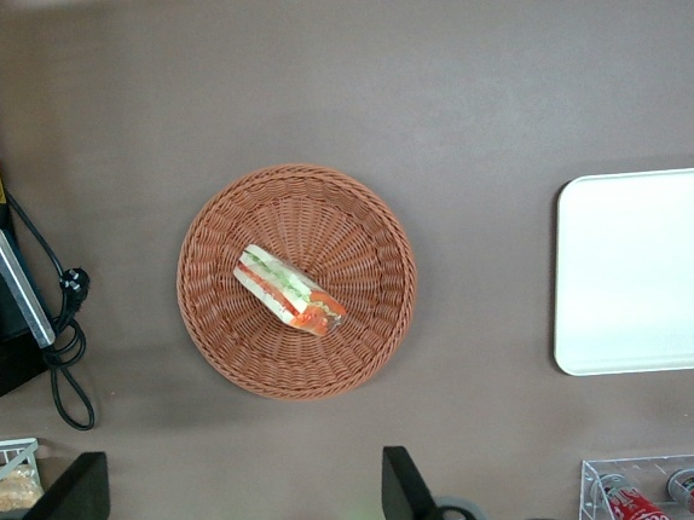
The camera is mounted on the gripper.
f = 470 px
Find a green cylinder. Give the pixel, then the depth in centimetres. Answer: I don't see a green cylinder.
Is there a sandwich in this image? True or false? Answer: true
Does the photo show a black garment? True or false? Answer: false
Give your best guess for how wide the basket at [221, 351] is. In centimetres, please. No need to be exact. Answer: ~29 centimetres
